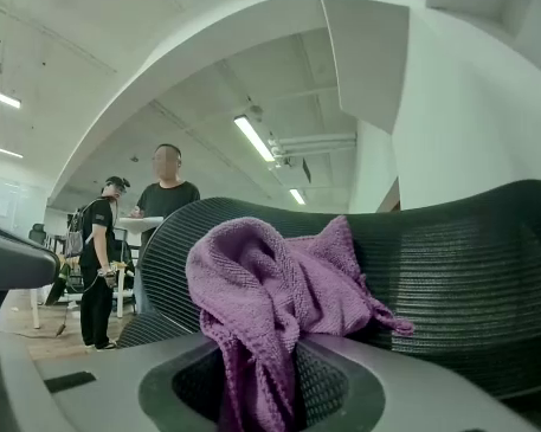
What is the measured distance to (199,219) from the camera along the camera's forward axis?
0.16 metres

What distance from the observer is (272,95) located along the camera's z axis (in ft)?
7.70

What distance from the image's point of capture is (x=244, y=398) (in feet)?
0.21

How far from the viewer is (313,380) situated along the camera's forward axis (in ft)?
0.20

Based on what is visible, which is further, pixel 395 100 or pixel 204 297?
pixel 395 100

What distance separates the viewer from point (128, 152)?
3369 millimetres

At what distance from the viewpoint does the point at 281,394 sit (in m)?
0.06

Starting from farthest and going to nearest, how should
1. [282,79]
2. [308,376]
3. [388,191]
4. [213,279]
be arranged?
1. [282,79]
2. [388,191]
3. [213,279]
4. [308,376]

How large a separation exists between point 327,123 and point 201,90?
1.90 m

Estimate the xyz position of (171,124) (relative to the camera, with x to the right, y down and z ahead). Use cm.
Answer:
(-179.6, -172.8, 296.7)

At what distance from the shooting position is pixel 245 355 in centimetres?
7.1

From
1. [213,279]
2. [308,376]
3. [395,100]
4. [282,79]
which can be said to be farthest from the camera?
[282,79]

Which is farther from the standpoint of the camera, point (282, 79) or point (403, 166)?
point (282, 79)

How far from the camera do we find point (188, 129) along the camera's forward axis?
3124 mm

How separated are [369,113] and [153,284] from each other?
2.365 feet

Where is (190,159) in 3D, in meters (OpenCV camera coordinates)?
(-1.839, -1.351, 3.950)

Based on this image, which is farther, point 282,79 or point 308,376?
point 282,79

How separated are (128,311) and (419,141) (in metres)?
3.49

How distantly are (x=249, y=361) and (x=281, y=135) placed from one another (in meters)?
3.47

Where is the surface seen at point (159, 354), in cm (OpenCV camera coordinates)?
(-4.7, 5.6, 5.4)

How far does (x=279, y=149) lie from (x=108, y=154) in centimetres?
387.3

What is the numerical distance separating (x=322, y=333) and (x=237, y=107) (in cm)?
314.4

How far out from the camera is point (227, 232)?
10.5 centimetres
